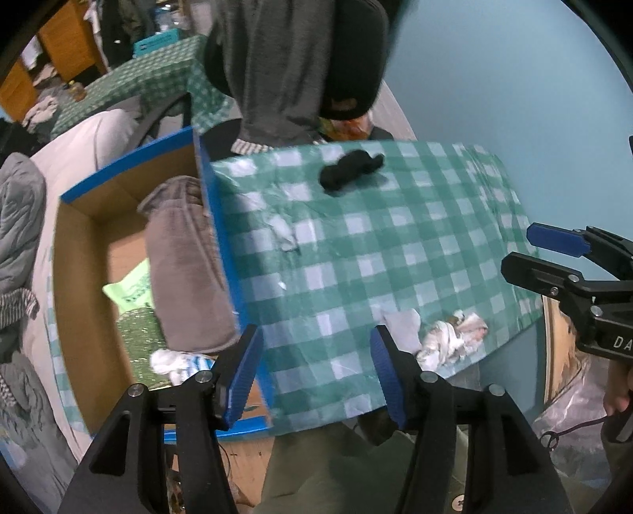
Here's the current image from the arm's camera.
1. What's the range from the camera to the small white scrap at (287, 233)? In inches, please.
Maybe 11.5 inches.
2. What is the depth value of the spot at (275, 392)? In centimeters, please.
The spot at (275, 392) sits about 26.4 centimeters away.
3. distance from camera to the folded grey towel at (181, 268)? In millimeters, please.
Around 235 millimeters.
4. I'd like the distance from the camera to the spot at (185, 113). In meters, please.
Maybe 0.510 meters.
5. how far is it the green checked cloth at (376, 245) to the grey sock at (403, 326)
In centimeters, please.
11.5 centimeters or so.
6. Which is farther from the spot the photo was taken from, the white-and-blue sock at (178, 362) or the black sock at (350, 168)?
The black sock is farther.
